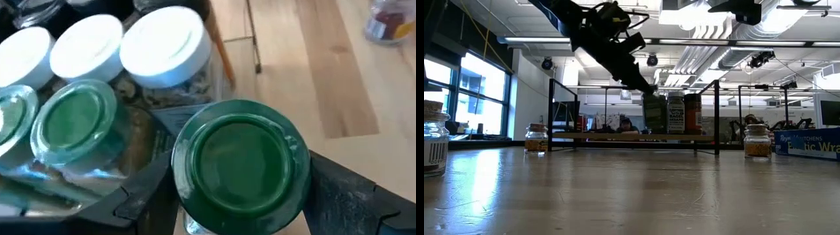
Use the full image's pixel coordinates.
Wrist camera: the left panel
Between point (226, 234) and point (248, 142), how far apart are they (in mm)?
27

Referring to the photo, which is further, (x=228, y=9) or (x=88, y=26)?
(x=228, y=9)

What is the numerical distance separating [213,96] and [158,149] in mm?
45

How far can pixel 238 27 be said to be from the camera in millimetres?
342

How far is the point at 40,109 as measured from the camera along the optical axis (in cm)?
14.8

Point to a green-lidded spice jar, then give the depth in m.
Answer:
(240,168), 0.085 m

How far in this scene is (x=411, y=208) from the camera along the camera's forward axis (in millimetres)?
61

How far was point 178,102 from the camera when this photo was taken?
151 mm

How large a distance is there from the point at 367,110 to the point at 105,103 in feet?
0.723

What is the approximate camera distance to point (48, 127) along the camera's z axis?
135mm

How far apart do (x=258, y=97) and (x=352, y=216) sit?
0.736ft

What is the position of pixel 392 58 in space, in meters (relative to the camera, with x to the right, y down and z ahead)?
(0.175, -0.056, 0.265)

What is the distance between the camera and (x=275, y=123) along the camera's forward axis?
0.091 m

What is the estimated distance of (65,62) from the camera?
6.02 inches

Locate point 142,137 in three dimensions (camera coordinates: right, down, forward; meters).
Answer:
(-0.035, 0.011, 0.155)

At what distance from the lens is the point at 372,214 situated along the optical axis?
0.196 feet

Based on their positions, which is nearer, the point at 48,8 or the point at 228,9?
the point at 48,8

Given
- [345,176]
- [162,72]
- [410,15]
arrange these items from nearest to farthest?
[345,176] < [162,72] < [410,15]
